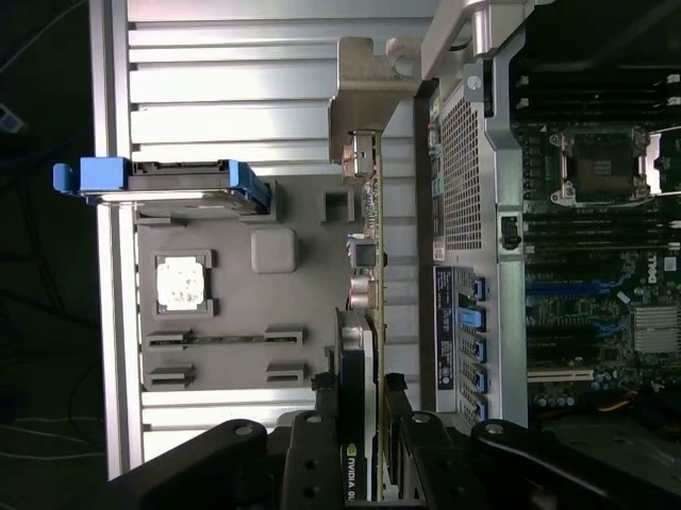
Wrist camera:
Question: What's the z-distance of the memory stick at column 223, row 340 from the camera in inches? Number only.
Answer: 15.5

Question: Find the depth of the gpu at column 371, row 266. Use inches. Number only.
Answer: 6.1

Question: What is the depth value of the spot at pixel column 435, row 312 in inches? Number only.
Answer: 15.9

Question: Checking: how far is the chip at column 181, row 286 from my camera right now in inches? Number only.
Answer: 15.5

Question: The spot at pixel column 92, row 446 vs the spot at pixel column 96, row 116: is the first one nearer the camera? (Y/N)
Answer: N.

